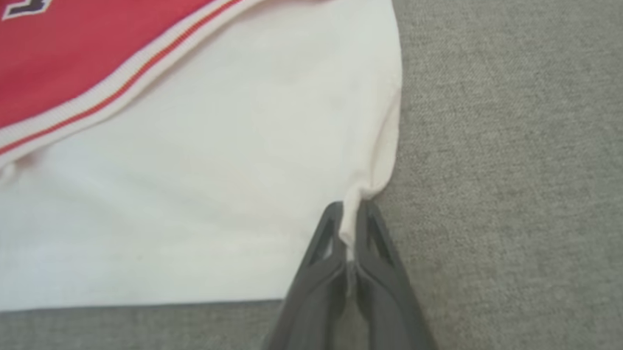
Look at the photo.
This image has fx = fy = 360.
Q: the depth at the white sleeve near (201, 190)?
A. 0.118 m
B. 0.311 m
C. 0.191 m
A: A.
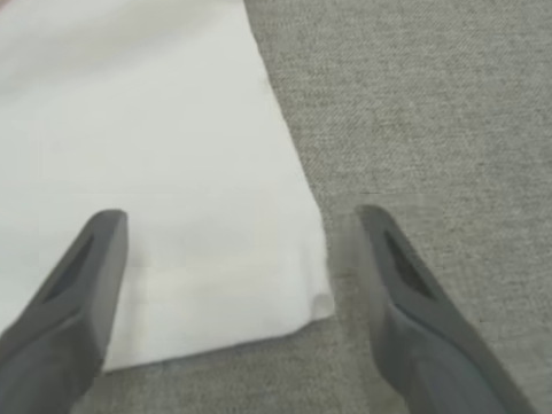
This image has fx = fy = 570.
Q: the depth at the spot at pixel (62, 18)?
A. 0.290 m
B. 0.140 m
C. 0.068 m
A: B.
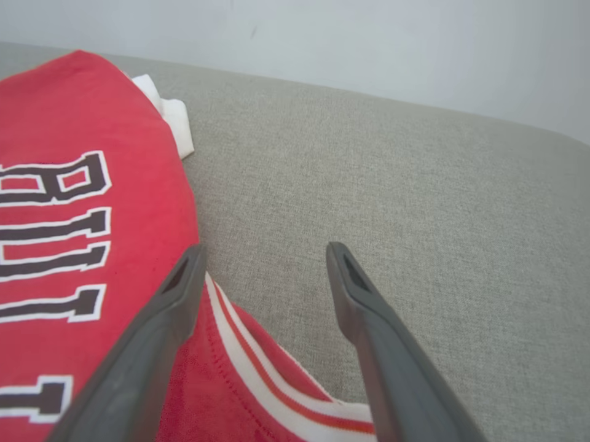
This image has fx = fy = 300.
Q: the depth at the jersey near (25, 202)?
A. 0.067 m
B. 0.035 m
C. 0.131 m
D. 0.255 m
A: C.
